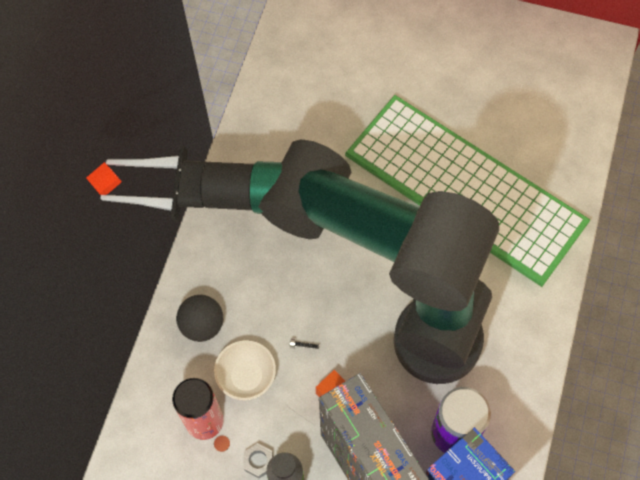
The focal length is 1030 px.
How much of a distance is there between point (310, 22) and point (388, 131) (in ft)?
0.807

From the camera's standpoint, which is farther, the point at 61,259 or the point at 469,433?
the point at 61,259

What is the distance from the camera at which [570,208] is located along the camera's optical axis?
5.047 ft

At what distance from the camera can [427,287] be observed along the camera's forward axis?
1.162 meters

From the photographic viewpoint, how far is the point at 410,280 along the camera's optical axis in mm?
1166

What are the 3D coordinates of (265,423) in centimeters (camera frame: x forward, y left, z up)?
(143.1, 7.5, -25.4)

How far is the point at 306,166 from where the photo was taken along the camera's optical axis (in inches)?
54.94

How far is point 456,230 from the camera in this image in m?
1.146

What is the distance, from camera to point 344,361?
4.806ft

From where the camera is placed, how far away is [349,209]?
128.6cm

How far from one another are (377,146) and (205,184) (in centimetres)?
29.9

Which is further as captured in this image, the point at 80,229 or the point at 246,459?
the point at 80,229

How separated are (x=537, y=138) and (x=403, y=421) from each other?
495 mm

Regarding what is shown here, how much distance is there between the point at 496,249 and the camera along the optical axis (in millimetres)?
1514

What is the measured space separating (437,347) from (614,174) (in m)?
1.466

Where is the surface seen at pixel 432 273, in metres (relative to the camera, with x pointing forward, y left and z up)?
(1.126, -0.123, -0.036)

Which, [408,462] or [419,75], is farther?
[419,75]
